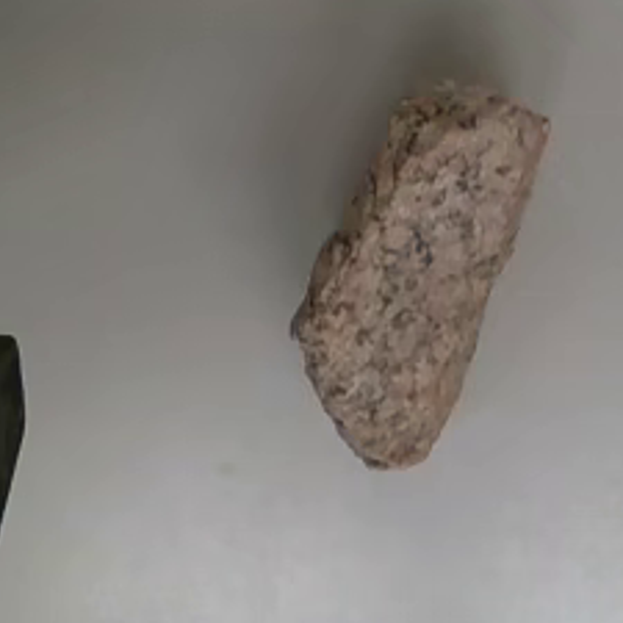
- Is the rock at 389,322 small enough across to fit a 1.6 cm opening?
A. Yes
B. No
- B
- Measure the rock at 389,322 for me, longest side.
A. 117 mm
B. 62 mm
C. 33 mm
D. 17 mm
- B
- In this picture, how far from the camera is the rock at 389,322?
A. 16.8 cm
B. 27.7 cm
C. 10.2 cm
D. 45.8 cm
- A
